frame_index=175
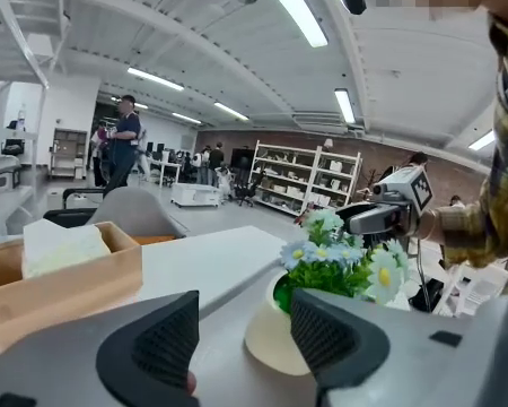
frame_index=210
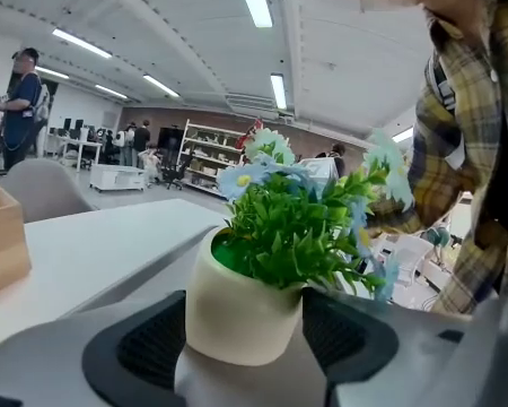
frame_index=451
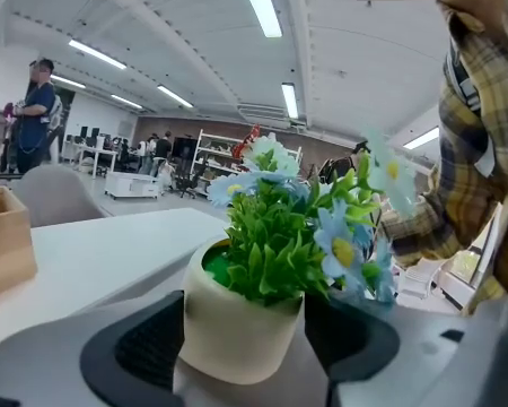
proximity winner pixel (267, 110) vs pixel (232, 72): pixel (232, 72)
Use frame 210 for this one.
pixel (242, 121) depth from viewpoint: 4.54 m
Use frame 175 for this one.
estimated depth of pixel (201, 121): 4.95 m
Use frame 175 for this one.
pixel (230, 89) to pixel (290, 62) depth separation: 1.38 m
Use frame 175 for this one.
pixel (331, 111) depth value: 3.76 m
